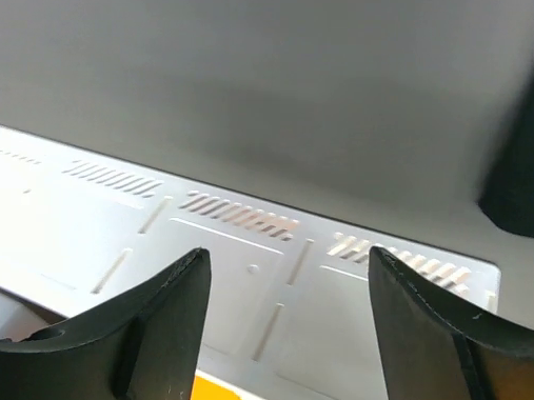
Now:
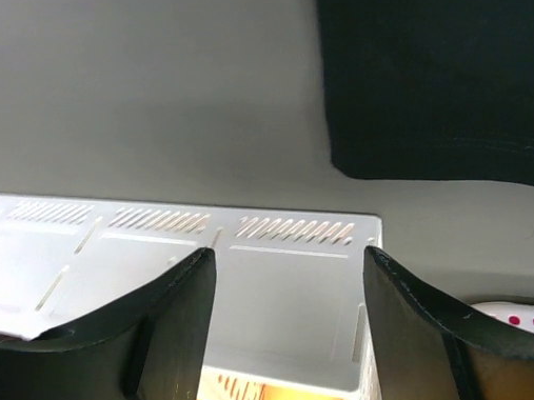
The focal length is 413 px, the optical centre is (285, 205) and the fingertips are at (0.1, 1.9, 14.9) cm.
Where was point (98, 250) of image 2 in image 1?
[165, 234]
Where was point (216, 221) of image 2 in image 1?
[305, 230]
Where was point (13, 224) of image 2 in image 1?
[71, 182]
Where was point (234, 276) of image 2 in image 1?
[325, 303]
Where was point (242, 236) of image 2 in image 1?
[336, 255]
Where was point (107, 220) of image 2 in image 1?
[178, 201]
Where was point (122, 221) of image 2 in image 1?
[195, 206]
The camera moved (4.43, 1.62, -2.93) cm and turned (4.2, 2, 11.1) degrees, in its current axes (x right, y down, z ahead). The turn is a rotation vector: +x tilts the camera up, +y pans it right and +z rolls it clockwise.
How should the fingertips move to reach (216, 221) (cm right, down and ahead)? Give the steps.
Match in image 1: (305, 230)
Lens distortion: small
Without the rotation = (305, 230) rotated by (-4.2, -2, -11.1) degrees = (298, 257)
Shift in x = 298 - 216 = 82 px
Pixels from centre = 298 - 285 = 13 px
Depth = (focal length × move right - pixels from centre × move ahead) / shift = (413 × 4.43 - 13 × (-2.93)) / 82 = (1829.59 - (-38.09)) / 82 = 1867.68 / 82 = 22.8 cm
Right of the camera = (x - centre x) × depth / focal length = (216 - 285) × 22.8 / 413 = -3.8 cm
Down from the camera = (y - centre y) × depth / focal length = (221 - 205) × 22.8 / 413 = 0.9 cm
Offset = (right, down, depth) - fingertips = (-3.8, 0.9, 22.8) - (0.1, 1.9, 14.9) = (-3.9, -1.0, 7.9) cm
Between the fingers? no
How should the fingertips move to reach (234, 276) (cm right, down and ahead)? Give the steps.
Match in image 1: (325, 303)
Lens distortion: small
Without the rotation = (325, 303) rotated by (-4.2, -2, -11.1) degrees = (333, 327)
Shift in x = 333 - 234 = 99 px
Pixels from centre = 333 - 285 = 48 px
Depth = (focal length × move right - pixels from centre × move ahead) / shift = (413 × 4.43 - 48 × (-2.93)) / 99 = (1829.59 - (-140.64)) / 99 = 1970.23 / 99 = 19.9 cm
Right of the camera = (x - centre x) × depth / focal length = (234 - 285) × 19.9 / 413 = -2.5 cm
Down from the camera = (y - centre y) × depth / focal length = (276 - 205) × 19.9 / 413 = 3.4 cm
Offset = (right, down, depth) - fingertips = (-2.5, 3.4, 19.9) - (0.1, 1.9, 14.9) = (-2.6, 1.5, 5.0) cm
Between the fingers? no
